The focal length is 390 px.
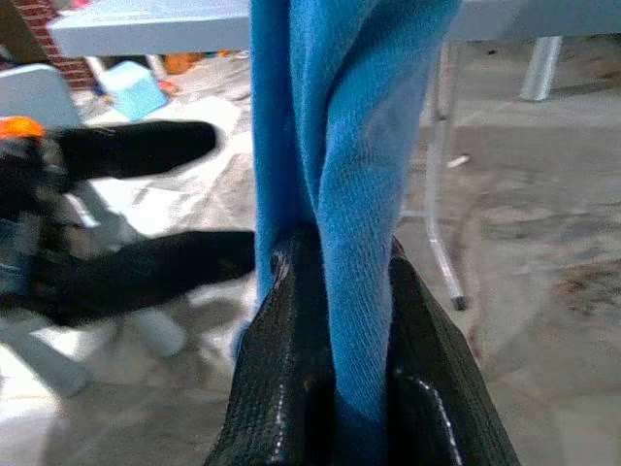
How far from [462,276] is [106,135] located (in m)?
0.96

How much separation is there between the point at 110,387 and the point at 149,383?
101mm

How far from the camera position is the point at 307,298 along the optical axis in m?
0.07

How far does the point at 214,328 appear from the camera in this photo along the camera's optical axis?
1005mm

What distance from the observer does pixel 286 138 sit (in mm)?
90

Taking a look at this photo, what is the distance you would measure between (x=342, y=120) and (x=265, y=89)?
0.04m

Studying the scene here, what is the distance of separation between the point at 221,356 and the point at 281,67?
952mm

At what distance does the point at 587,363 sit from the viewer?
2.731 feet

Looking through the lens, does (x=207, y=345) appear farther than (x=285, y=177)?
Yes

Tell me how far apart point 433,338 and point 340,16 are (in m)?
0.05

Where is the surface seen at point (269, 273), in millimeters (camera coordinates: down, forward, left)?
(11, 99, 10)

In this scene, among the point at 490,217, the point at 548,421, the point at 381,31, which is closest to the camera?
the point at 381,31

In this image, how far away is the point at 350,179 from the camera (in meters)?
0.06

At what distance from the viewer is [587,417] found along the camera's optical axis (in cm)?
79.5

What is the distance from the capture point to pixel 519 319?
0.90 metres

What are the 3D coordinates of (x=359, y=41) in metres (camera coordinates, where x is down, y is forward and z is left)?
(-0.027, 0.058, -0.007)

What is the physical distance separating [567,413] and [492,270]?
0.34 m

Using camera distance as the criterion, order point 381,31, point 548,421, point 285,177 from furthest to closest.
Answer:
point 548,421, point 285,177, point 381,31

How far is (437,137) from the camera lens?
899 mm

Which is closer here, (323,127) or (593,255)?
(323,127)

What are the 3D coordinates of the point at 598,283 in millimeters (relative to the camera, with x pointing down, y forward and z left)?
(130, 924, -677)

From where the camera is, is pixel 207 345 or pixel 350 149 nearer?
pixel 350 149

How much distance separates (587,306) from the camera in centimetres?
89.6
